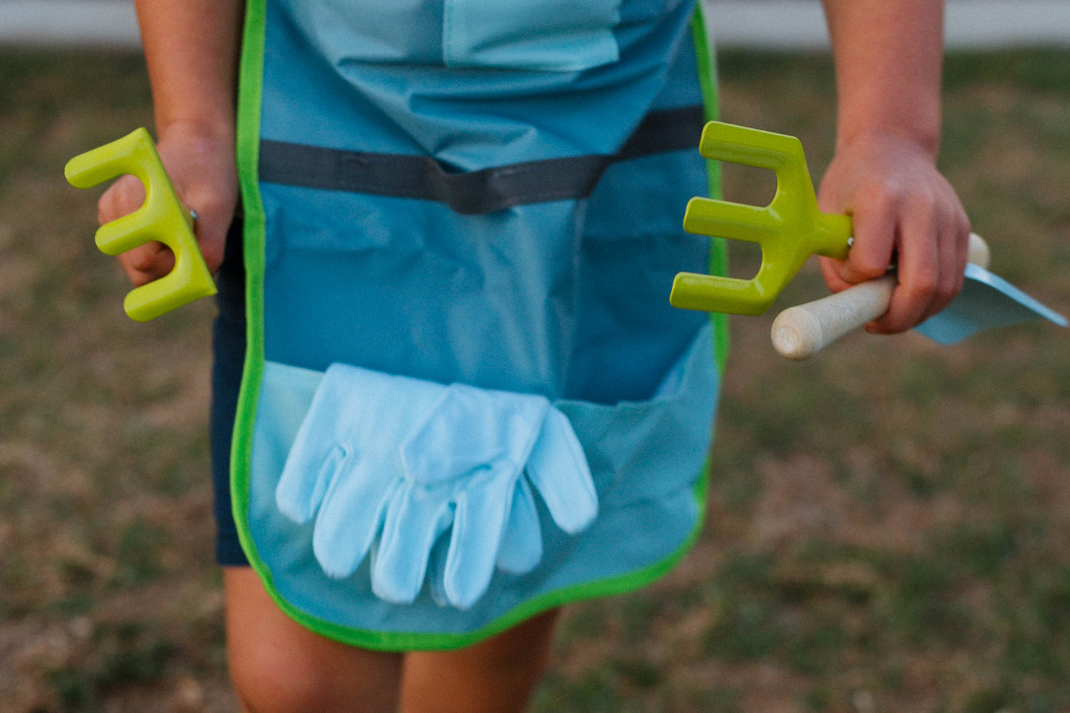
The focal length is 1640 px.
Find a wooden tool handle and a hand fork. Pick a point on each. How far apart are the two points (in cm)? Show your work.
Wooden tool handle: pixel (844, 311), depth ≈ 65.7 cm
Hand fork: pixel (757, 223), depth ≈ 64.8 cm
Gap in the image plane ≈ 5.0 cm
Depth gap = 65.7 − 64.8 = 0.9 cm
Straight-line distance = √(gap in the image plane² + depth gap²) = √(5.0² + 0.9²) = 5.1 cm
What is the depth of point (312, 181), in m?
0.755
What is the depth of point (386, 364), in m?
0.775
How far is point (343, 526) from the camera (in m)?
0.724
